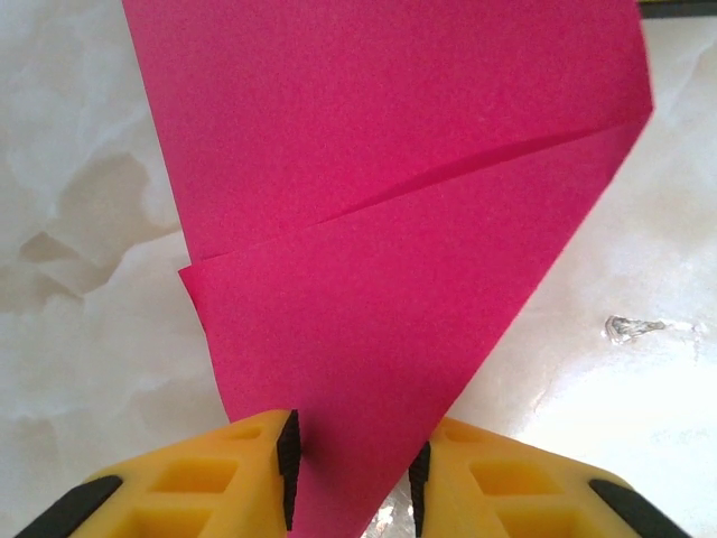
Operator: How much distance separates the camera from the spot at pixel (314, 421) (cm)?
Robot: About 9.5 cm
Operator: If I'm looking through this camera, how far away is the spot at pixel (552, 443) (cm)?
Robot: About 10.1 cm
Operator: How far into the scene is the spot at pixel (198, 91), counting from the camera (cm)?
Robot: About 10.2 cm
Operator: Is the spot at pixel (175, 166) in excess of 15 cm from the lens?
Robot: No
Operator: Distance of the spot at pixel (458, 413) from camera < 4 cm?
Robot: No
